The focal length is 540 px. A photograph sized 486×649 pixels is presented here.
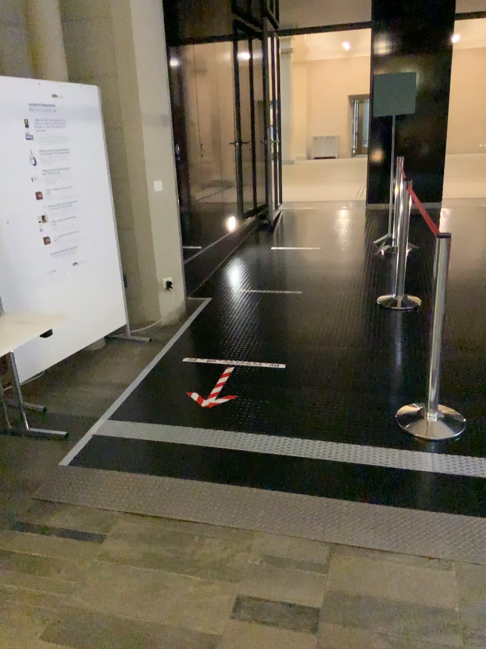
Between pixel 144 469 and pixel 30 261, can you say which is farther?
pixel 30 261

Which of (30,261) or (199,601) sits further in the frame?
(30,261)

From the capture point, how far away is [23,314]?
3176 millimetres

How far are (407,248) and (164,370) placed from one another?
7.38 ft

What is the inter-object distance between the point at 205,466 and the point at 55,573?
0.83 m

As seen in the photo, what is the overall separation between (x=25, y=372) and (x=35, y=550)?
4.66ft

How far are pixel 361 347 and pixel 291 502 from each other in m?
1.64

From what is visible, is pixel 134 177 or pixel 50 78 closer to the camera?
pixel 50 78

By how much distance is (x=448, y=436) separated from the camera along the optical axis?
2.72 m

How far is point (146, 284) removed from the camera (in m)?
4.66

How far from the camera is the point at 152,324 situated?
15.5 feet

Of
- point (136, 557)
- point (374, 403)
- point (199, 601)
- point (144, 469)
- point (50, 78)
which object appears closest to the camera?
point (199, 601)

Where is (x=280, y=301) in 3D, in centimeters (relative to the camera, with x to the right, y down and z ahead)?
(35, -14, 477)

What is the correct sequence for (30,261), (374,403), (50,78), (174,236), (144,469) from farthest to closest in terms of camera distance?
1. (174,236)
2. (50,78)
3. (30,261)
4. (374,403)
5. (144,469)

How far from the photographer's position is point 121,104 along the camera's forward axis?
4168 mm

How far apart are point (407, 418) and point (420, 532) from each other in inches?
32.8

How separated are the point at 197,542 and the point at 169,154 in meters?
3.32

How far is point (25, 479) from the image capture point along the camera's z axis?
2.64 metres

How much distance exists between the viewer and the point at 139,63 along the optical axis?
4.12 m

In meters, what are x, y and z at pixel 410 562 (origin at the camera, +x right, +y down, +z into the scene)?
(0.63, 0.92, 2.02)

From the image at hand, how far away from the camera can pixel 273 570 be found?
2.01 metres

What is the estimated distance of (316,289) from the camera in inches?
195

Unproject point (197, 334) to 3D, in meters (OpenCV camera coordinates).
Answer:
(-0.35, 0.14, 4.26)
